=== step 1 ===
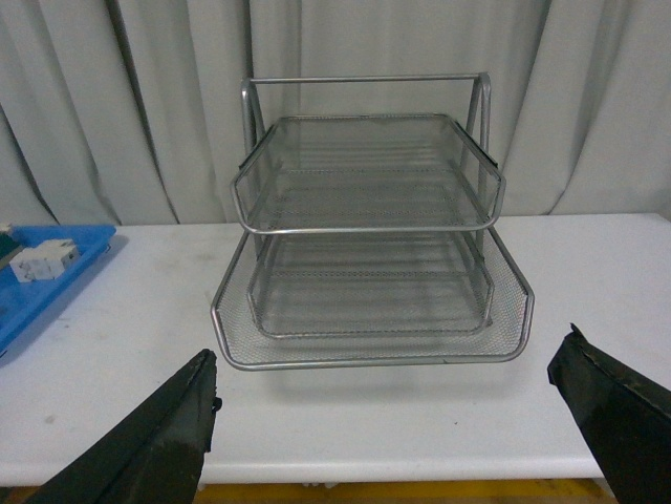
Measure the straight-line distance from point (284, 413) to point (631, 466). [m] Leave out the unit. 0.358
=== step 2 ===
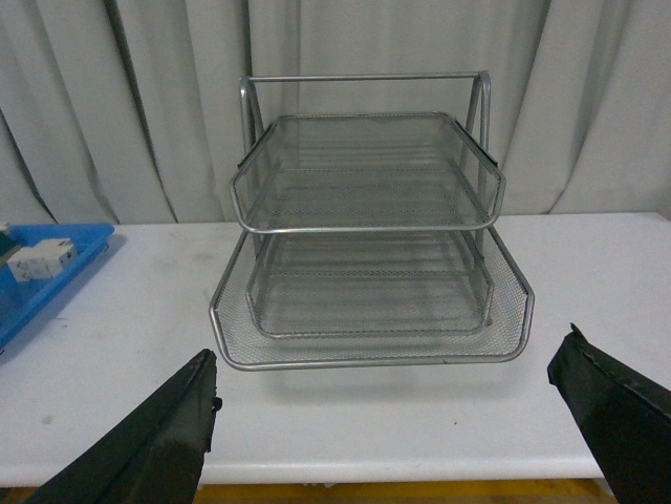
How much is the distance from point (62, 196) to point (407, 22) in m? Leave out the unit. 0.623
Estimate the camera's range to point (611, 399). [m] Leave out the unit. 0.081
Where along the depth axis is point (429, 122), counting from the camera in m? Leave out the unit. 0.654
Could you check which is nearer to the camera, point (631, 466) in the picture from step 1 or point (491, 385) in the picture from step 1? point (631, 466) in the picture from step 1
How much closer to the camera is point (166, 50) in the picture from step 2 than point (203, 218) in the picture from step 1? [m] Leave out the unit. 0.155
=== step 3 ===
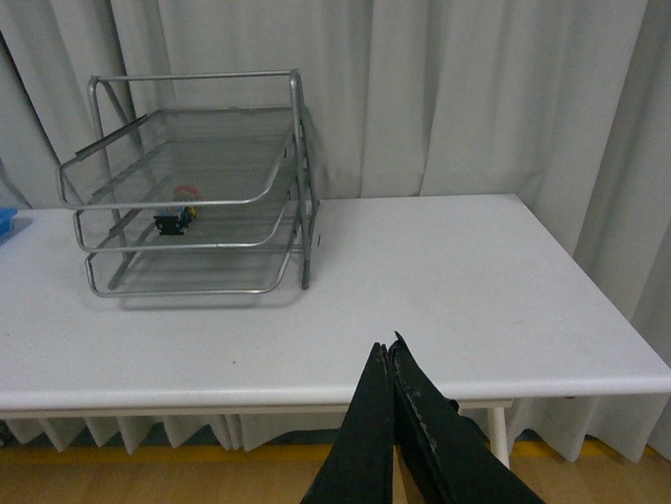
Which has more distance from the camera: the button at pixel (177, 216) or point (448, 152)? point (448, 152)
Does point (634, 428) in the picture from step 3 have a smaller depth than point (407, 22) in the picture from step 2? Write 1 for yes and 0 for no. 0
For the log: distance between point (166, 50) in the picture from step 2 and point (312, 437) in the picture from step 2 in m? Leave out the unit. 0.541
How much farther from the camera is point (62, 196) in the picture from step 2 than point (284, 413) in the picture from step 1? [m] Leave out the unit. 0.306
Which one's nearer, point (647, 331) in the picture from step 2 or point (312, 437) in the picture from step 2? point (312, 437) in the picture from step 2
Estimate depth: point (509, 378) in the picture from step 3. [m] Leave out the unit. 0.430
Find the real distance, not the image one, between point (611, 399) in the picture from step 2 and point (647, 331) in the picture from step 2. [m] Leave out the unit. 0.515
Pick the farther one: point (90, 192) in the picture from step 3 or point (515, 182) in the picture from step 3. point (515, 182) in the picture from step 3
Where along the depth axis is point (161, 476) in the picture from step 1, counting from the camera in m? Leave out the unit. 0.074
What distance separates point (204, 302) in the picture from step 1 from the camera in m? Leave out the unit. 0.555
